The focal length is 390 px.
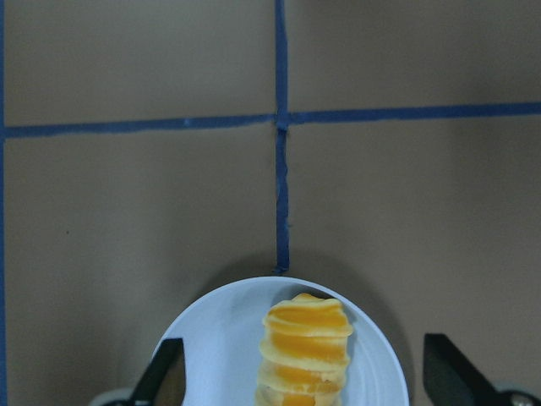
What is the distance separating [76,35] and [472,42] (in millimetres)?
333

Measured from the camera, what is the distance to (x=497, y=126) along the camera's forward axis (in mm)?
314

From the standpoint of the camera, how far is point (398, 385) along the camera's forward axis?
28.9 centimetres

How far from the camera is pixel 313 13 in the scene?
32.6 cm

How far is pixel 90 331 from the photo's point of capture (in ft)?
1.090

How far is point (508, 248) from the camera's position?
0.311 meters

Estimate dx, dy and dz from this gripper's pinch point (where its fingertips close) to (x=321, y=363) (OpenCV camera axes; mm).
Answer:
(22, 54, 113)

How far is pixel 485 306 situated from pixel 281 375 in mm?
171

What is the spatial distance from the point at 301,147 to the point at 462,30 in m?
0.161

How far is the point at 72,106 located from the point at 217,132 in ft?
0.423

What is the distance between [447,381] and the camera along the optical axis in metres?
0.125

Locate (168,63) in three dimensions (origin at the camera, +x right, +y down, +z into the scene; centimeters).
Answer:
(-8.8, -11.8, 33.3)

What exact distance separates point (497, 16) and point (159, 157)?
0.984 feet

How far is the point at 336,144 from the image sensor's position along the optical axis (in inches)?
12.68

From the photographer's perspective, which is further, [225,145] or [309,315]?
[225,145]

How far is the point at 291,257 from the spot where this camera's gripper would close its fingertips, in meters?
0.162

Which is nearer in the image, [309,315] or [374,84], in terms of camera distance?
[309,315]

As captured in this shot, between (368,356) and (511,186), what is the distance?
0.577ft

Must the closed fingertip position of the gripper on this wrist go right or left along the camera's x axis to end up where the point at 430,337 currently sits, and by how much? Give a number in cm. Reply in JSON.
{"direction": "right", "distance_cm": 4.5}

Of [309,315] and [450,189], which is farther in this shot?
[450,189]

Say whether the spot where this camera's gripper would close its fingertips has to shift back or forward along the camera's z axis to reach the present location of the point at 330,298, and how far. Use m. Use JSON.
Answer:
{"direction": "forward", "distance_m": 0.139}

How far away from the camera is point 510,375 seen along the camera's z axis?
0.308 meters

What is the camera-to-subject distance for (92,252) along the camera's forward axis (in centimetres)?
33.4

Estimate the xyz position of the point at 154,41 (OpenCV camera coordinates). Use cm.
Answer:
(-10.1, -13.8, 33.5)

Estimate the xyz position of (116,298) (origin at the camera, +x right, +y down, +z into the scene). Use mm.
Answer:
(-132, 80, 332)
